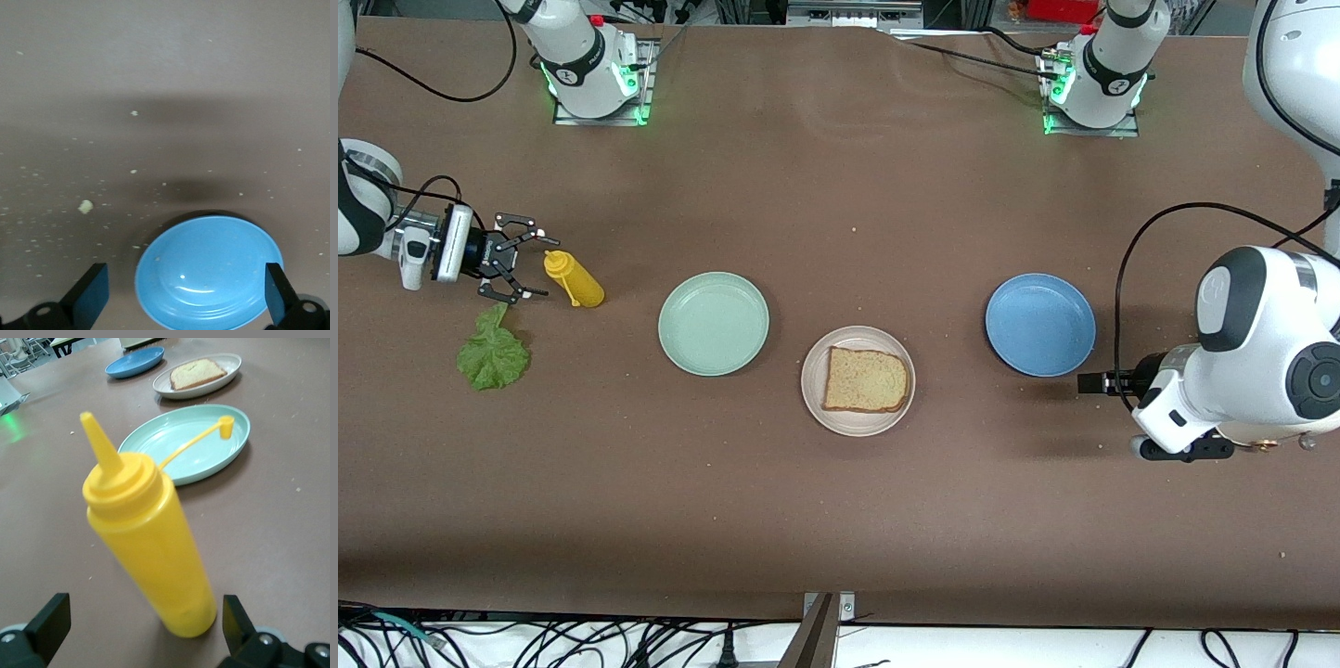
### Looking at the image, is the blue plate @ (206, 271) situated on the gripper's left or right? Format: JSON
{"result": "right"}

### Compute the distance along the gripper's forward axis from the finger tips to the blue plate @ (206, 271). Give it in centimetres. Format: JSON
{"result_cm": 20.0}

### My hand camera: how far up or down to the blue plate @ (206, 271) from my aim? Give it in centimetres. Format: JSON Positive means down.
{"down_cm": 10.0}

